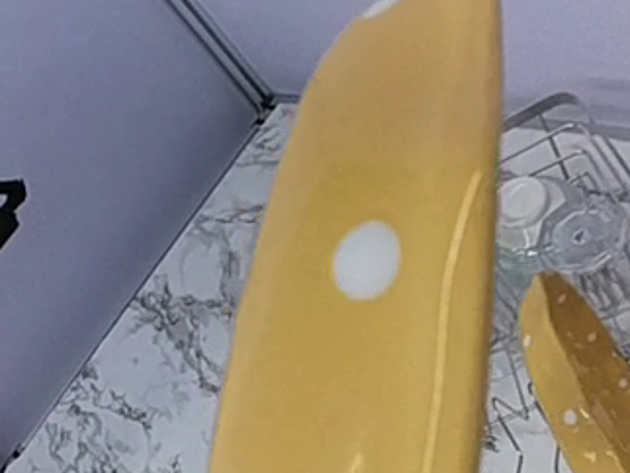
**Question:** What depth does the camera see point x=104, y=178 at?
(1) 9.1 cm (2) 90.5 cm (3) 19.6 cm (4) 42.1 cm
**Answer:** 2

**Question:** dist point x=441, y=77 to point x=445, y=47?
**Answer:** 0.5 cm

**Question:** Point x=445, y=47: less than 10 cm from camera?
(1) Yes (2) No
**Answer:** 1

